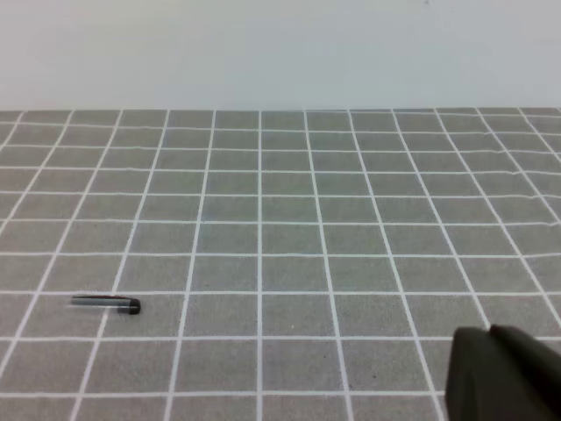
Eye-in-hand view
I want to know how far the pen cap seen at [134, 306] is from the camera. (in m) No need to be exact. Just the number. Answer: 0.34
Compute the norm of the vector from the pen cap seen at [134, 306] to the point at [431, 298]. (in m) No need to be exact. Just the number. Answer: 0.19
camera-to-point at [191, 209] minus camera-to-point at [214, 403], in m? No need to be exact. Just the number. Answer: 0.14
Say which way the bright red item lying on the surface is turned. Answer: The item is black, not red; it lies sideways.
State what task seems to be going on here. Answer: The gripper seems to be approaching a small object lying on the surface, perhaps to pick it up.
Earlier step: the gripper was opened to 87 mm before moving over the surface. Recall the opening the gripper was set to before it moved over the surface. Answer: 87 mm
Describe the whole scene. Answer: A grey surface marked with a grid of pale lines fills most of the view, with a plain light background behind it. A small, slim black object that looks like a pen cap lies on the left. A blurry dark part of the gripper shows at the bottom right corner.
